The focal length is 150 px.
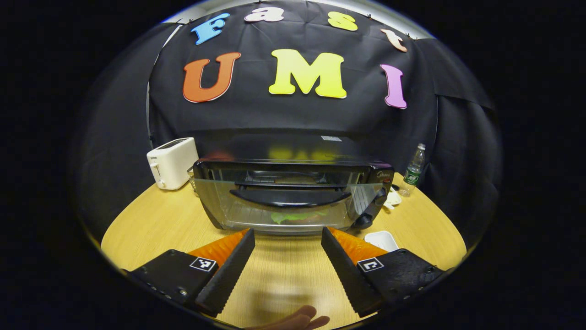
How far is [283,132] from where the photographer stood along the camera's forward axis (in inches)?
22.67

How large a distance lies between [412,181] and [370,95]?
46.0 centimetres

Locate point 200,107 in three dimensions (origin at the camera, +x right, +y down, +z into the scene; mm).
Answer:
(-401, -303, 507)

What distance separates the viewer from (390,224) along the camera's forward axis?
29.0 cm

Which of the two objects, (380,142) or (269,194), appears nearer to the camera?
(269,194)

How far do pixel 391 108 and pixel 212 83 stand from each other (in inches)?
33.15

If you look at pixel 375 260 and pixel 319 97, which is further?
pixel 319 97

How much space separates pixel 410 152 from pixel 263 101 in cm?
81.9

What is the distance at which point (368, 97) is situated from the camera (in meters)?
0.528

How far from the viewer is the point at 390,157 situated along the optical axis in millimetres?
638

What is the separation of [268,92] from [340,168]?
49.8 centimetres

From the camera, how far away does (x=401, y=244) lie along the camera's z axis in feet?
0.721

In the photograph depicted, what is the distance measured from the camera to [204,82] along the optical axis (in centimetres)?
46.3

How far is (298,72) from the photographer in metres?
0.492

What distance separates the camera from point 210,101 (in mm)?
503

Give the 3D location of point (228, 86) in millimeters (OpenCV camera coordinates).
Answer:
(-267, -393, 488)

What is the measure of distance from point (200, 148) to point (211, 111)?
0.197 metres

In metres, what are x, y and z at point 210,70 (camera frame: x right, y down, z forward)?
(-0.367, -0.504, 0.442)

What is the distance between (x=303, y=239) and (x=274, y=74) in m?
0.656

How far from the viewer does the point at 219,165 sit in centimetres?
18.9

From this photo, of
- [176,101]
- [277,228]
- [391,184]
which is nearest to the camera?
[391,184]

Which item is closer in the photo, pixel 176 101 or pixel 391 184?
pixel 391 184

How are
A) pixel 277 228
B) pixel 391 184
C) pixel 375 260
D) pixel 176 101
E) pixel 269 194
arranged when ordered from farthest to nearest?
1. pixel 176 101
2. pixel 277 228
3. pixel 391 184
4. pixel 269 194
5. pixel 375 260
